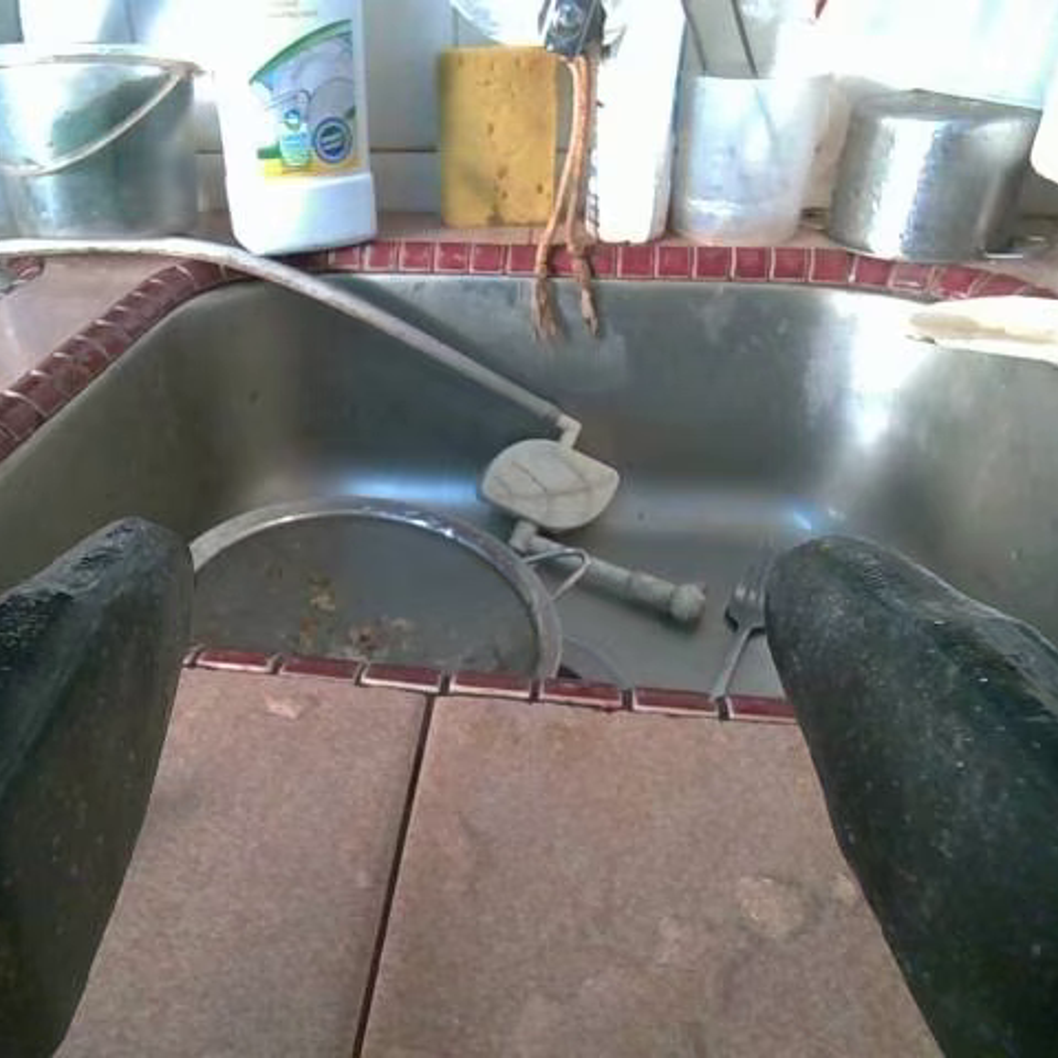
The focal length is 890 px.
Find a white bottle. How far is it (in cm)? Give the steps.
Location: (289, 67)
Endpoints: (221, 130), (366, 119)
Size in the image = √((366 - 221)² + (130 - 119)²) = 145 px
True size ≈ 7.2 cm
Distance = focal length × true size / size in the image = 890 × 7.2 / 145 = 44.2 cm
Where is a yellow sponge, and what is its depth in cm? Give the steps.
Location: (497, 89)
Endpoints: (441, 136), (556, 136)
Size in the image = 556 - 441 = 115 px
True size ≈ 6.1 cm
Distance = focal length × true size / size in the image = 890 × 6.1 / 115 = 47.2 cm
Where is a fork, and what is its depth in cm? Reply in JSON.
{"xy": [746, 605], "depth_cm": 44.3}
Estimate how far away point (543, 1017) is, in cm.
12.7
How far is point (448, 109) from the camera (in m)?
0.470
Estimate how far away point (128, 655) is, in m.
0.081
